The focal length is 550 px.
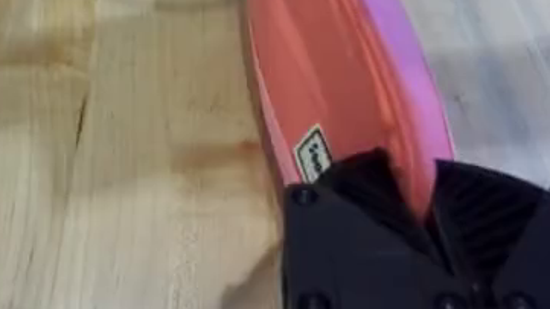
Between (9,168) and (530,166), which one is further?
(530,166)

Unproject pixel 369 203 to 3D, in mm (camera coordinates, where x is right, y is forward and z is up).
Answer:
(27, 162, -14)

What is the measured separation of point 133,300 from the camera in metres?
0.24

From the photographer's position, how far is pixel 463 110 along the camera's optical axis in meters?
0.32

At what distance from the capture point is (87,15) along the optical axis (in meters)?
0.31

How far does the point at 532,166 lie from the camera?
306 mm

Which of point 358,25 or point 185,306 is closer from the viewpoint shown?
point 358,25

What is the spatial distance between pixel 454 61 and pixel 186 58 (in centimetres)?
16.3

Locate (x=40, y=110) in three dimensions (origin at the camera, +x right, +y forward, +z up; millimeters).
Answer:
(-115, 273, 22)

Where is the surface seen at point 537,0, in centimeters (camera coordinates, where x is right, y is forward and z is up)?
(18.3, 38.0, 10.7)

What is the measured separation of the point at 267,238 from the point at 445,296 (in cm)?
13.8

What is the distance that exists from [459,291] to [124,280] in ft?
0.51

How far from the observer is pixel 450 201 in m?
0.16

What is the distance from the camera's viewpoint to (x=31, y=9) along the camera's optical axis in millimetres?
303

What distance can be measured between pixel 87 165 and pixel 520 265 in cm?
19.6

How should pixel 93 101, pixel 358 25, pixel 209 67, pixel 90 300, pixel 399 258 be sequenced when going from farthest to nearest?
pixel 209 67 → pixel 93 101 → pixel 90 300 → pixel 358 25 → pixel 399 258

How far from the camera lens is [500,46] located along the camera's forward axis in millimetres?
351

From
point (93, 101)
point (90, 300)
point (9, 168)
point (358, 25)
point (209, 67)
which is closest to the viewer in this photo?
point (358, 25)

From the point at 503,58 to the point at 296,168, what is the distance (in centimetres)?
19.7

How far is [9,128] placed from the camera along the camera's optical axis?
266 millimetres

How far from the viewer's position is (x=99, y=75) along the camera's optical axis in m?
0.29

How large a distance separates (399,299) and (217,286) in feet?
0.43

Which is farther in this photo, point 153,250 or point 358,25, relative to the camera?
point 153,250
